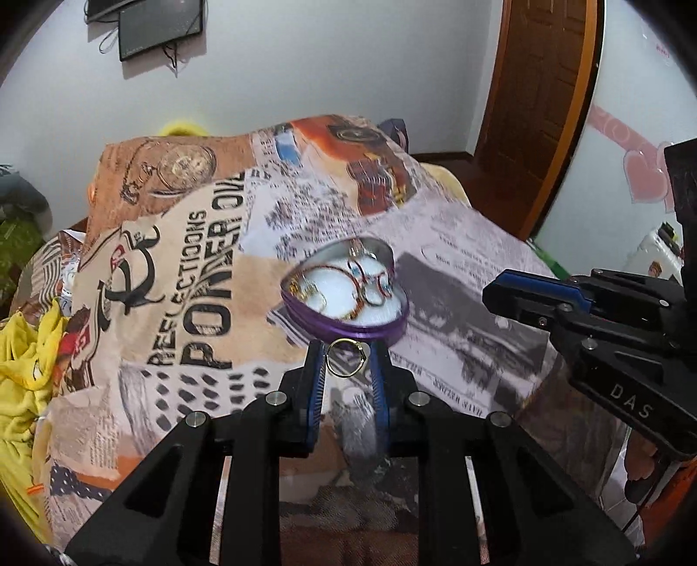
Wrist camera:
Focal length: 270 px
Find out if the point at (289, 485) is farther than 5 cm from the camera yes
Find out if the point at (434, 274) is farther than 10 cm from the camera yes
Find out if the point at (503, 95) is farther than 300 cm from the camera no
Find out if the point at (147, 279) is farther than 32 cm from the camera no
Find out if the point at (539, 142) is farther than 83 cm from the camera yes
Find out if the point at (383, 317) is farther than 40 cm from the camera no
